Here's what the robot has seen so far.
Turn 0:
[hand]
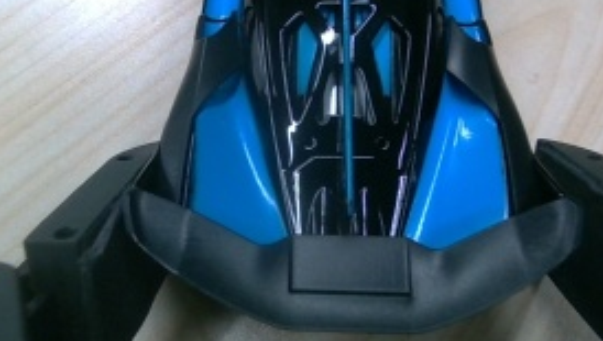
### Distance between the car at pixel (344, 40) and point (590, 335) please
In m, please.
0.076 m

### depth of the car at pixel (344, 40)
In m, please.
0.075 m

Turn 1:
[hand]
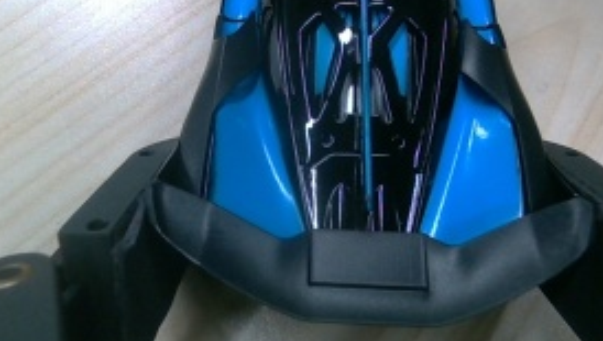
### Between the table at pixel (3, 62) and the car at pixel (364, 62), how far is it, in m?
0.107 m

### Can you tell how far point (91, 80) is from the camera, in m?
0.126 m

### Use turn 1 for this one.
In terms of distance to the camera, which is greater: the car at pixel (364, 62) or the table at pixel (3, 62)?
the table

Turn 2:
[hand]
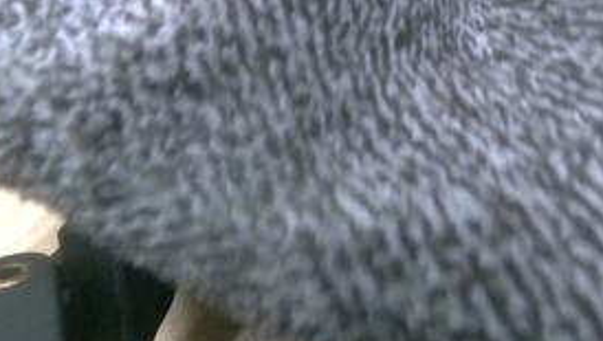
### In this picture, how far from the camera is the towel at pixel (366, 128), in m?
0.059 m

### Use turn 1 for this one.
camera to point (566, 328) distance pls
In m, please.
0.097 m

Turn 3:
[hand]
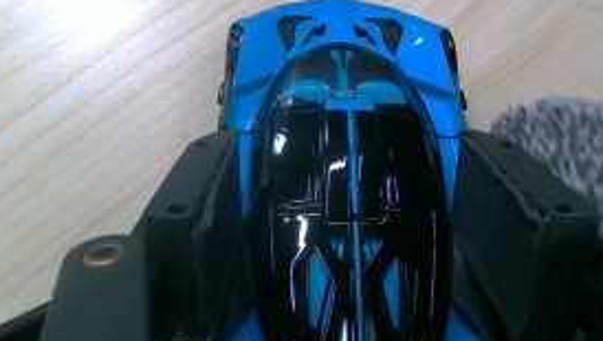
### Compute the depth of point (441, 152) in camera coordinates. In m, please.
0.099 m

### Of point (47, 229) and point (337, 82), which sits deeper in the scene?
point (47, 229)

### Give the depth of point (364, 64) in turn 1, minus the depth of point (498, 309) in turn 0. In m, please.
-0.024 m

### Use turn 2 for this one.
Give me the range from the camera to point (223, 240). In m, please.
0.060 m

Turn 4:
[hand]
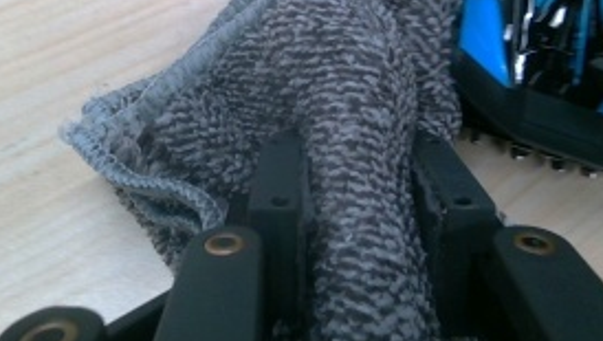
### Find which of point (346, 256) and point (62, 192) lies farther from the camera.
point (62, 192)

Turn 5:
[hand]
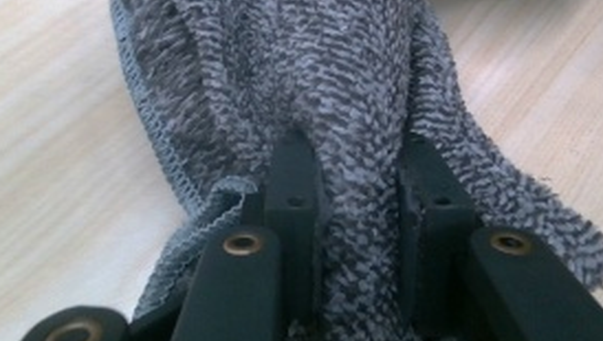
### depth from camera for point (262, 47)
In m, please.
0.094 m

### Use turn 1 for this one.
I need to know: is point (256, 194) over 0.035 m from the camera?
yes

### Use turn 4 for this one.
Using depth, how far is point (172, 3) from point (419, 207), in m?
0.109 m

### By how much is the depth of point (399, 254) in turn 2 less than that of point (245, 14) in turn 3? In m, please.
0.117 m

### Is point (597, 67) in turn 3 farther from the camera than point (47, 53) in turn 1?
yes

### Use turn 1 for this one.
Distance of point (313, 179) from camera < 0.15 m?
yes

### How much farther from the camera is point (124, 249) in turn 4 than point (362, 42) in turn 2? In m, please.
0.060 m

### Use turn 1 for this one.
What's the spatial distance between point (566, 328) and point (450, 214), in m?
0.048 m

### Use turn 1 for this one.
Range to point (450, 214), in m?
0.071 m

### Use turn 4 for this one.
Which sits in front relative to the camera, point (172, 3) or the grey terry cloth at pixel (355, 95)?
the grey terry cloth at pixel (355, 95)

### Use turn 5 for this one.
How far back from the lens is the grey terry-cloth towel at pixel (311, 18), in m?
0.087 m

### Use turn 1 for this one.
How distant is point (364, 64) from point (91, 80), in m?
0.084 m

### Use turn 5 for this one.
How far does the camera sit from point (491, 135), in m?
0.150 m

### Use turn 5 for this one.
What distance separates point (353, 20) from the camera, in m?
0.085 m

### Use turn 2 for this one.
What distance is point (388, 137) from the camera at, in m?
0.058 m

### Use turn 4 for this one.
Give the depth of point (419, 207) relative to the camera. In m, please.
0.074 m

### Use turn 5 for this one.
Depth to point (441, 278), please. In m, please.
0.074 m

